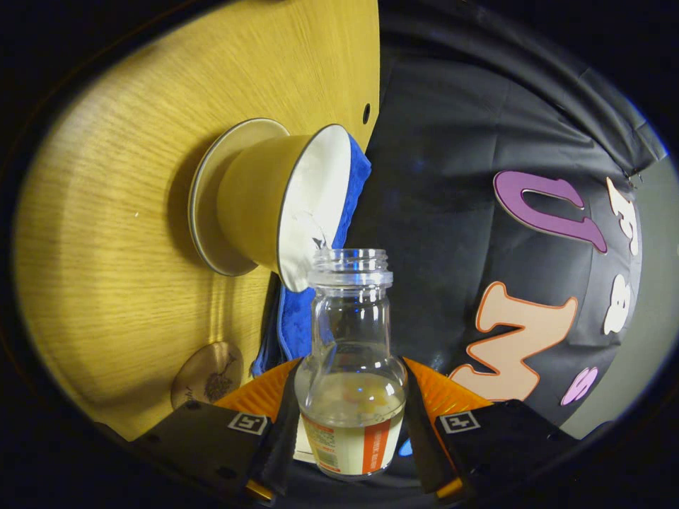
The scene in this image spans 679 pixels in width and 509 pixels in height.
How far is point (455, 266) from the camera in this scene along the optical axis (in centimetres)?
42.7

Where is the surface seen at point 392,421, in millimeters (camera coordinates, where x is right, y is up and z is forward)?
(24, -94, 80)

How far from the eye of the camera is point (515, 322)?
0.37 m

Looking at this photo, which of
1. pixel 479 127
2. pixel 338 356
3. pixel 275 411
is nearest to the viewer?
pixel 275 411

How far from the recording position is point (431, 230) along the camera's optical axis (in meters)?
0.45

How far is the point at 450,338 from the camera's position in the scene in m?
0.41

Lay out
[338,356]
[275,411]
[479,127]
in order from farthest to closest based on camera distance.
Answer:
1. [479,127]
2. [338,356]
3. [275,411]

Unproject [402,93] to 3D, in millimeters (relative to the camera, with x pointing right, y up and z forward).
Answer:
(144, 454, 407)

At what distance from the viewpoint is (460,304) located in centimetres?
41.5

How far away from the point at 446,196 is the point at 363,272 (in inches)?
17.53

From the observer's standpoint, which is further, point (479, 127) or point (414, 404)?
point (479, 127)

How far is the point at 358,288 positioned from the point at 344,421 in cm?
7.4

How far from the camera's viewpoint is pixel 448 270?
16.97 inches

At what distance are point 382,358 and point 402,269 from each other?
0.38 meters

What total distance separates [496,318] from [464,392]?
422 millimetres

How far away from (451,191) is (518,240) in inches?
7.91

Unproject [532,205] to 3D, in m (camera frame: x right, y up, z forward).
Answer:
(0.466, 0.143, 0.390)

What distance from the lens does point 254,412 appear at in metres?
0.07

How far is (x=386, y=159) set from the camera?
1.613 feet

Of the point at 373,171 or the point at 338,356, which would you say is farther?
the point at 373,171

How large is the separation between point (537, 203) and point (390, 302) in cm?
47.3

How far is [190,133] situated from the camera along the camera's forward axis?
0.323 feet

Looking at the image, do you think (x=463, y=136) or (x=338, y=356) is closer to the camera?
(x=338, y=356)
